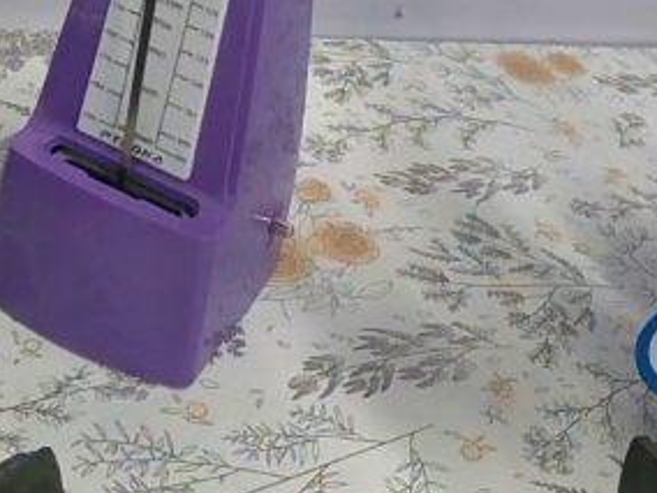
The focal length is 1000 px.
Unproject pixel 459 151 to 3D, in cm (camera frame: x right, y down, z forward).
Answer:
(7.2, -5.1, 55.3)

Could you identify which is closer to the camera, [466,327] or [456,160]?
[466,327]

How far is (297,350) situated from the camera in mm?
398

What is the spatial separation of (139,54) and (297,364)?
13.6cm

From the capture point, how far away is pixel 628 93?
671 mm

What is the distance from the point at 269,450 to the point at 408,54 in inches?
13.30

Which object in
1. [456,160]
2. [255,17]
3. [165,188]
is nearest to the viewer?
[255,17]

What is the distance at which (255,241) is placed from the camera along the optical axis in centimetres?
38.3

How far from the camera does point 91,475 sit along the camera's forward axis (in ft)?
1.07

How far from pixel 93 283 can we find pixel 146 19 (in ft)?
0.31

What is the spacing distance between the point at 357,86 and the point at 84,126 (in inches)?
10.07

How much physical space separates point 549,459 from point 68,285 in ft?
0.64

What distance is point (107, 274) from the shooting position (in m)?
0.35

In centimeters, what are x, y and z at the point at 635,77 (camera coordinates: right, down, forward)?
(21.3, -11.6, 69.6)

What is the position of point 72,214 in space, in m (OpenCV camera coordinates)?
(-0.086, -0.010, 0.342)

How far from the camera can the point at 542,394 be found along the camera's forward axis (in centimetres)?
41.8

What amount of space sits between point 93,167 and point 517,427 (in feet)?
0.63

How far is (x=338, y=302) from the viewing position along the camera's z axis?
16.87 inches

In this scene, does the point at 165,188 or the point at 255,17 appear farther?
the point at 165,188

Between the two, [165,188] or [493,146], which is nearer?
[165,188]

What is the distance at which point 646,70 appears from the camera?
2.331ft

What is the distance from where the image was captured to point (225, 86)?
1.070 feet

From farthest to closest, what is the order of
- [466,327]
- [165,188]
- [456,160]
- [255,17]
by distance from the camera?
1. [456,160]
2. [466,327]
3. [165,188]
4. [255,17]
